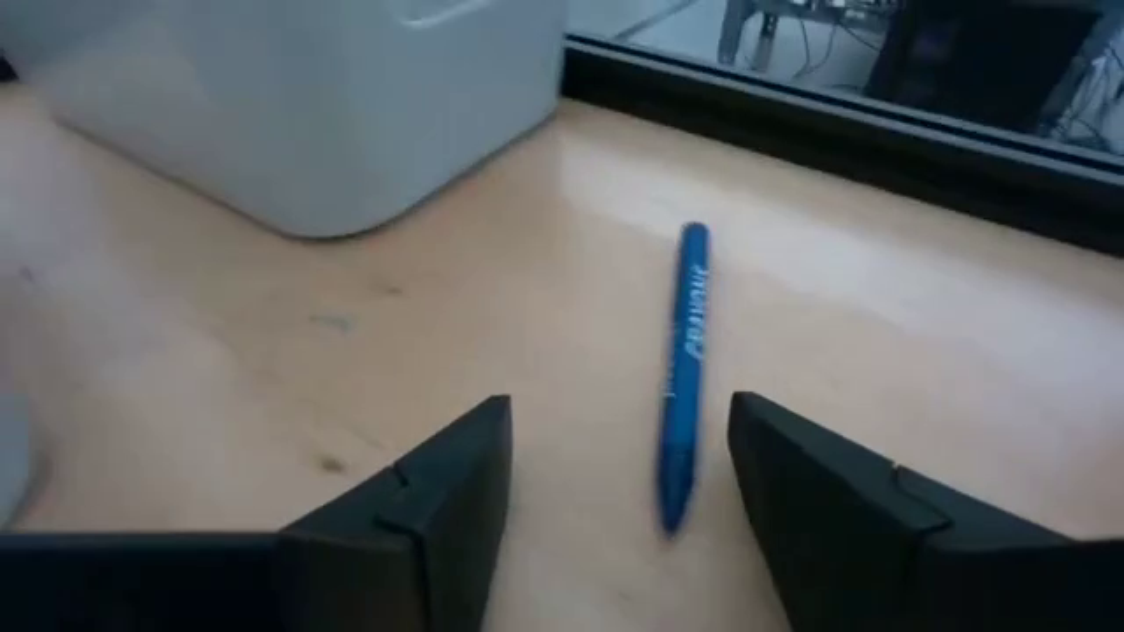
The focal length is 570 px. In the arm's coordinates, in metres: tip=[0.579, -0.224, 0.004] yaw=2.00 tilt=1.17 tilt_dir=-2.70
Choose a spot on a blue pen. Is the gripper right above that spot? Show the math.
Blue pen: pixel (682, 369)
Going straight down, the gripper lands at: (617, 449)
Offset right in the image ≈ 0.015 m
Offset up in the image ≈ 0.015 m
Image right, in the arm's axes = (cos(yaw), sin(yaw)) = (cos(2.00), sin(2.00)) = (-0.416, 0.909)
Image up, in the arm's axes = (-sin(yaw), cos(yaw)) = (-0.909, -0.416)
Move = offset right * image right + offset up * image up = 0.015 * (-0.416, 0.909) + 0.015 * (-0.909, -0.416) = (-0.020, 0.007) m
New position = tip + move = (0.579, -0.224) + (-0.020, 0.007) = (0.559, -0.217) m
Length of the move = sqrt((-0.020)^2 + 0.007^2) = 0.021 m
Lined up (within 0.02 m)? 0.021 >= 0.02, so no
